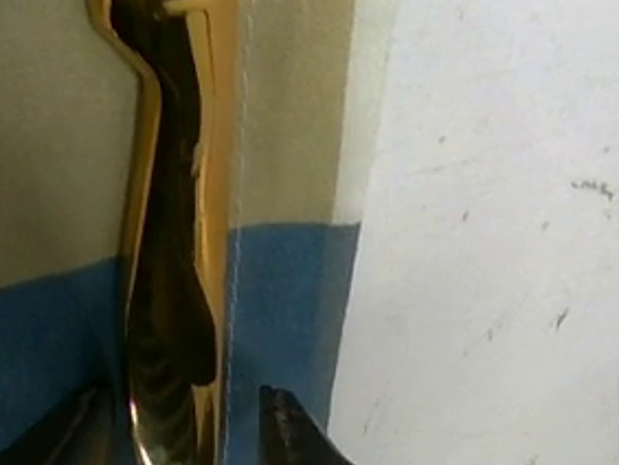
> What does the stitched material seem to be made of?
It seems to be made of woven cloth.
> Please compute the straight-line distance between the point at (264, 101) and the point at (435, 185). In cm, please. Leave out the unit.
4.7
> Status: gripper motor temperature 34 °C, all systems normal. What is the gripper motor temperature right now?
The gripper motor temperature is 34 °C.
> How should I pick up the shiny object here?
Gently, avoiding any sharp edge.
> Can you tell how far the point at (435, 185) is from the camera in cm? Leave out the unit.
16.1
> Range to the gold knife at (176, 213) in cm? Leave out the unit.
12.5
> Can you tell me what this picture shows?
A close-up of a shiny gold-coloured object, which looks like a knife, lying on beige and blue stitched fabric next to a scuffed white surface, with dark gripper fingers at the bottom edge.
